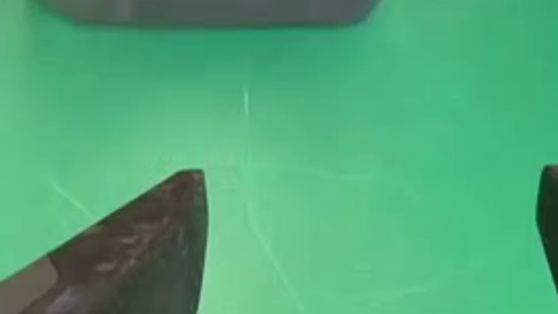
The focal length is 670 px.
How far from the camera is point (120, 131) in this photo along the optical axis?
0.216 meters

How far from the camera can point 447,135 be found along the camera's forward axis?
24.5 centimetres

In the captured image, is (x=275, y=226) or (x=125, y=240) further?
(x=275, y=226)

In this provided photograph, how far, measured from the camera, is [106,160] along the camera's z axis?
0.211 meters

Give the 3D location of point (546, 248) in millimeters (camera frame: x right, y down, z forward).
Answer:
(41, 14, 104)

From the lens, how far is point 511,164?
24.7 centimetres

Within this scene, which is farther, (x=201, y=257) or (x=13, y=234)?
(x=13, y=234)

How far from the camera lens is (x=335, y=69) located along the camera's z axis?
24.7cm

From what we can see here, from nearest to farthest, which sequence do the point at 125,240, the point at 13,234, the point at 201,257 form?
the point at 125,240, the point at 201,257, the point at 13,234

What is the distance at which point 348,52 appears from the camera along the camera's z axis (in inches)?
9.91

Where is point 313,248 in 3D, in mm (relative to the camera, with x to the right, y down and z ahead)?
(11, 28, 214)

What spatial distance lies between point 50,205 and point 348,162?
0.096 m

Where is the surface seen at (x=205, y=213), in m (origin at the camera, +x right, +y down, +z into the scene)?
(-0.011, 0.009, 0.106)

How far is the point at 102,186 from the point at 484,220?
12.8 cm

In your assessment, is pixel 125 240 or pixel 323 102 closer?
pixel 125 240

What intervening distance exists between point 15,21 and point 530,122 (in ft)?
0.628

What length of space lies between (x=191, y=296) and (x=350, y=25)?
177 mm

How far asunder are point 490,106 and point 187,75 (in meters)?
0.116

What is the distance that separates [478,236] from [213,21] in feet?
0.387

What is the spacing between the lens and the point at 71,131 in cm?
21.3

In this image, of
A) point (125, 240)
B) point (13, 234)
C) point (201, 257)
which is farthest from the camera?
point (13, 234)

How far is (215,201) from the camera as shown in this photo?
0.701ft

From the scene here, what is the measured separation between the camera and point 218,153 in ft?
0.723
